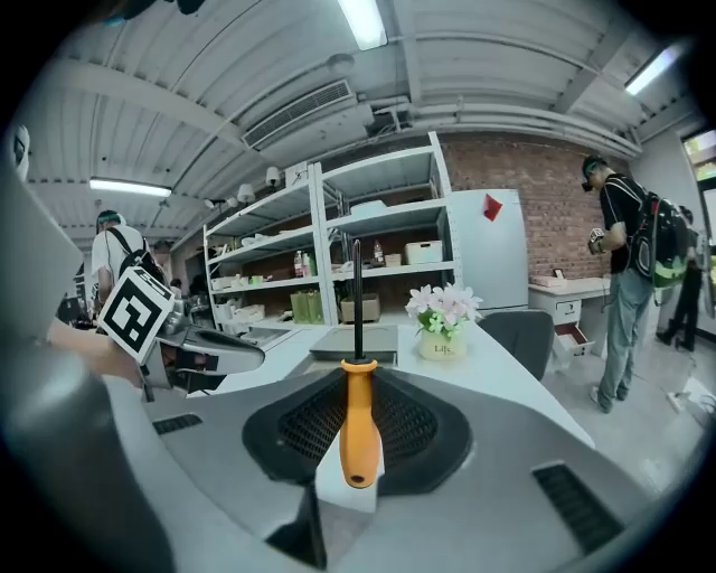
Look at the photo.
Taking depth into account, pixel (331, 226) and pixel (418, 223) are 86 centimeters apart.
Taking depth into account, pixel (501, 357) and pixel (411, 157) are 136 centimeters apart.
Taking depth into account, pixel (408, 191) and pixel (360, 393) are 193 centimeters apart.
